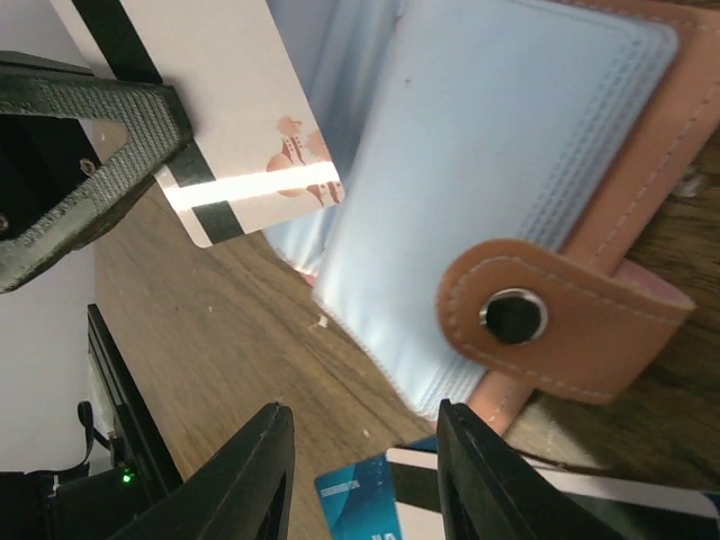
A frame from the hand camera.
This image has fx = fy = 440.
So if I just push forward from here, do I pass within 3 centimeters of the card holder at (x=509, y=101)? Nope.
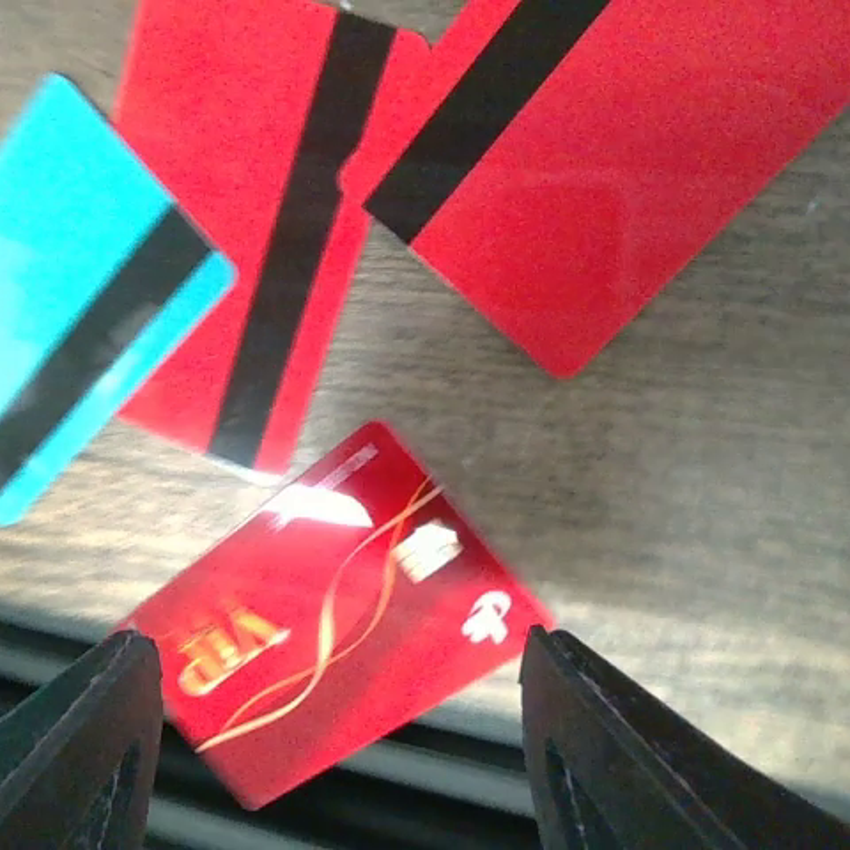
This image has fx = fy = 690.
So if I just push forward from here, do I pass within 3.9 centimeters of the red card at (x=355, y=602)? Yep.
